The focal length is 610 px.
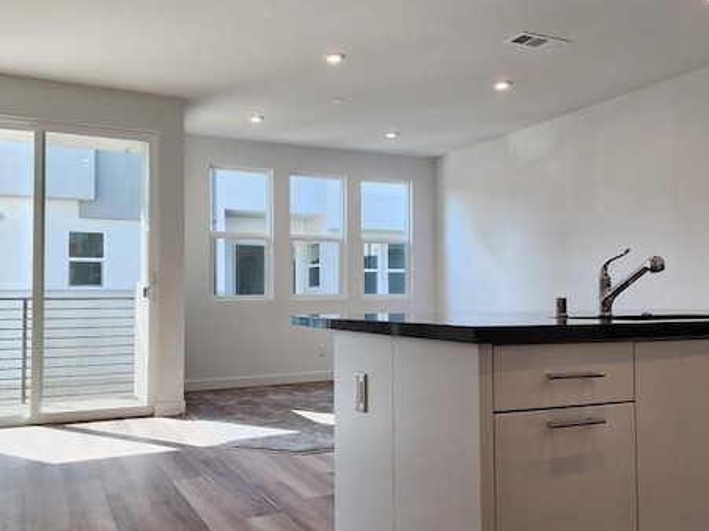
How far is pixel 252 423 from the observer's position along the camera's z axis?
190 inches

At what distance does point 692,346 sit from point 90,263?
4672 mm

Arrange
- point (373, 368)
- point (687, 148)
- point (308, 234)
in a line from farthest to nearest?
point (308, 234) > point (687, 148) > point (373, 368)

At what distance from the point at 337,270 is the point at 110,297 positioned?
2.83m

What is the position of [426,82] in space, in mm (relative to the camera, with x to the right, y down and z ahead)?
(580, -1464, 4910)

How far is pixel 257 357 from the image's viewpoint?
677 centimetres

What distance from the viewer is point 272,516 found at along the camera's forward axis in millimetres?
2767

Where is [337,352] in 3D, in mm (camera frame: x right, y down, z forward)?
(-58, 294, 2043)

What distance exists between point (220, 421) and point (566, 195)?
148 inches

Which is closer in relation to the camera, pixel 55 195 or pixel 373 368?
pixel 373 368

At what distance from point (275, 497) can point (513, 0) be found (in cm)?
298

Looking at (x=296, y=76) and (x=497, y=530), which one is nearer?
(x=497, y=530)

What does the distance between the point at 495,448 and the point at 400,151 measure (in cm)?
640

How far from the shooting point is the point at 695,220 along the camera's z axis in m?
4.60

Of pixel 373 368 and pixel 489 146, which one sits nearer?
pixel 373 368

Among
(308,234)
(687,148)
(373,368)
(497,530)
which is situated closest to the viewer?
(497,530)

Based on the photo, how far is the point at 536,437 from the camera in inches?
55.6

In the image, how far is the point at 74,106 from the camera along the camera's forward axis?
195 inches

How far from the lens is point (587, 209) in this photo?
5.59 m

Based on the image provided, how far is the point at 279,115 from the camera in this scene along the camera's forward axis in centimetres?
584

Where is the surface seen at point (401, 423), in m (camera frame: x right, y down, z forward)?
(0.13, 0.43, 1.65)

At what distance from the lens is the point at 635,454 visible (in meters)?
1.55

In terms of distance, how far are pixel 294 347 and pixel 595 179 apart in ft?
12.0
